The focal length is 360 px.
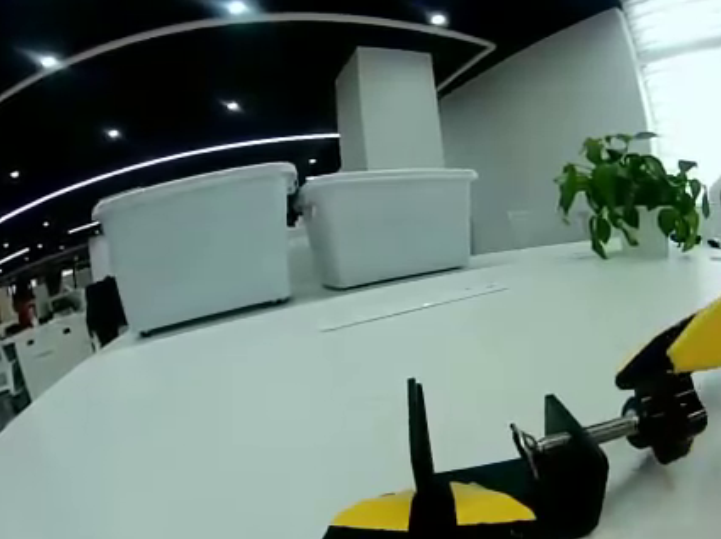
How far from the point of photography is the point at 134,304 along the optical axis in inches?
24.74

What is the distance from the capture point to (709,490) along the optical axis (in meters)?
0.064

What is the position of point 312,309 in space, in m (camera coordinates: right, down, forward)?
(-0.082, 0.067, 0.612)

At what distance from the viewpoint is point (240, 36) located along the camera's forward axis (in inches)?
105.40

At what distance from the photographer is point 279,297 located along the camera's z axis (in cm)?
74.2

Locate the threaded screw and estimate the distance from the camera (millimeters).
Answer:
[584, 436], 81 millimeters

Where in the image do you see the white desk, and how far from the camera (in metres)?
(185, 461), 0.174 metres

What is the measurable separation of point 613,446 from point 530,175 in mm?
3373

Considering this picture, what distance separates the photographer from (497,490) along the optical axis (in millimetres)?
100

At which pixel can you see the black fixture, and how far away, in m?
(511, 478), 0.103 m

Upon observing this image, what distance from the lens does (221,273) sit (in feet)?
2.256

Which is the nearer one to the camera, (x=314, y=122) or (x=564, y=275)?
(x=564, y=275)

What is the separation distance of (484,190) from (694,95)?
2.458 meters

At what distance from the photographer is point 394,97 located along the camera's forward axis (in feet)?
9.501

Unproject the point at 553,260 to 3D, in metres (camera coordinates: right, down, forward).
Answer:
(0.453, -0.031, 0.763)

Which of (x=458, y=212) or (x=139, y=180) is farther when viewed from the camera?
(x=139, y=180)

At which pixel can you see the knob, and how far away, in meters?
(667, 412), 0.075 meters

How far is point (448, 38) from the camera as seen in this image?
2.966 meters

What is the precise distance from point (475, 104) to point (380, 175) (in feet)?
11.458

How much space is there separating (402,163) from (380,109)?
1.726 ft

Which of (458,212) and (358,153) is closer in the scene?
(458,212)
